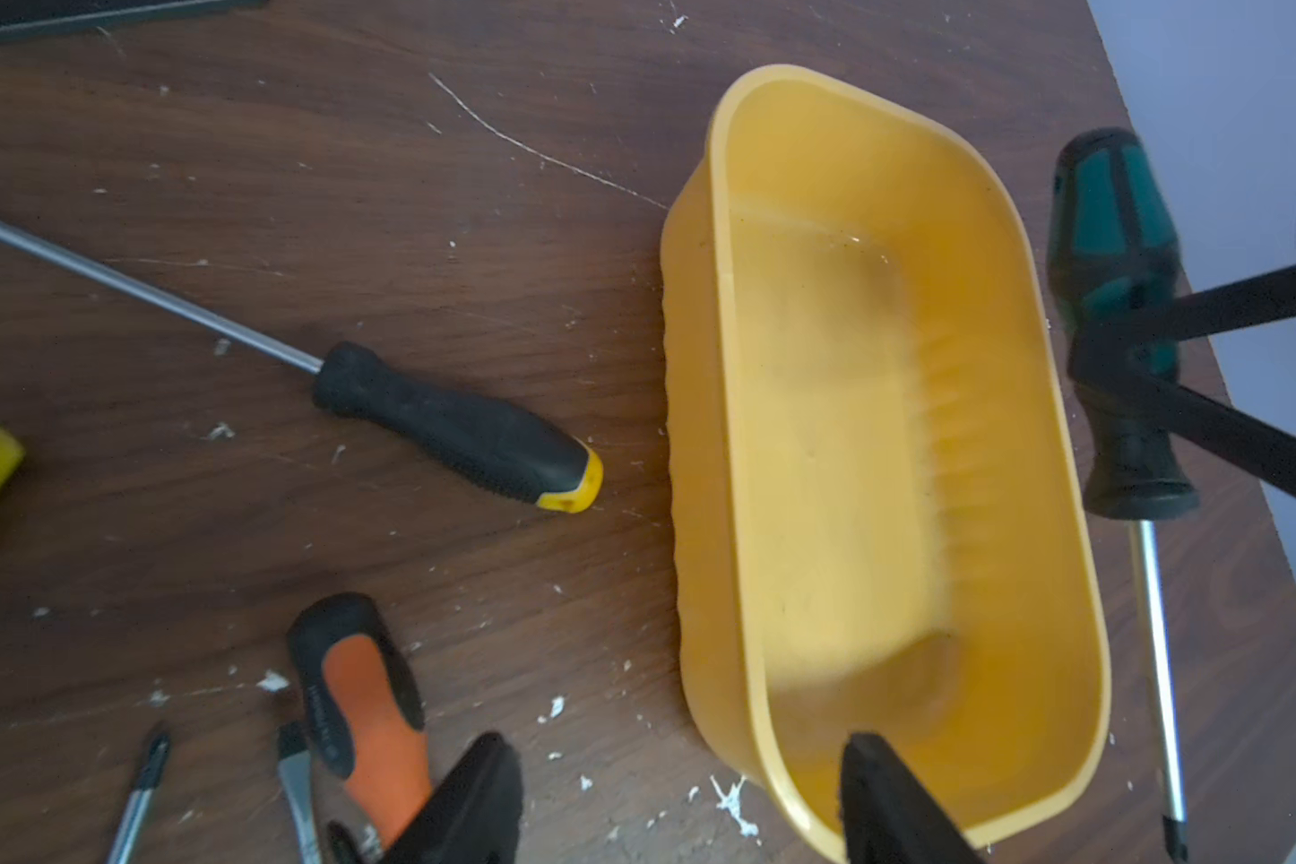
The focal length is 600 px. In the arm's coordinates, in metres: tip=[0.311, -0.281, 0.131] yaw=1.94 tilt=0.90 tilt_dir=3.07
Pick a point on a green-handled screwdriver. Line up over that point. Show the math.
Green-handled screwdriver: pixel (1111, 230)
Going straight down, the gripper lands at: (502, 676)
Offset right in the picture ≈ 0.135 m
Offset up in the picture ≈ 0.116 m
Picture right, in the arm's axes = (cos(yaw), sin(yaw)) = (cos(1.94), sin(1.94)) = (-0.361, 0.933)
Picture up, in the arm's axes = (-sin(yaw), cos(yaw)) = (-0.933, -0.361)
Move = offset right × picture right + offset up × picture up = 0.135 × (-0.361, 0.933) + 0.116 × (-0.933, -0.361) = (-0.157, 0.084) m
Target = tip + move = (0.311, -0.281) + (-0.157, 0.084) = (0.154, -0.197) m
Length of the move = √((-0.157)² + 0.084²) = 0.178 m
Lined up before moving (within 0.02 m)? 0.178 ≥ 0.02, so no
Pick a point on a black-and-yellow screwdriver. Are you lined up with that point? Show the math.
Black-and-yellow screwdriver: pixel (496, 443)
Going straight down, the gripper lands at: (502, 676)
Offset right in the picture ≈ -0.013 m
Offset up in the picture ≈ 0.063 m
Picture right, in the arm's axes = (cos(yaw), sin(yaw)) = (cos(1.94), sin(1.94)) = (-0.361, 0.933)
Picture up, in the arm's axes = (-sin(yaw), cos(yaw)) = (-0.933, -0.361)
Move = offset right × picture right + offset up × picture up = -0.013 × (-0.361, 0.933) + 0.063 × (-0.933, -0.361) = (-0.054, -0.035) m
Target = tip + move = (0.311, -0.281) + (-0.054, -0.035) = (0.257, -0.316) m
Length of the move = √((-0.054)² + (-0.035)²) = 0.064 m
Lined up (within 0.02 m)? 0.064 ≥ 0.02, so no
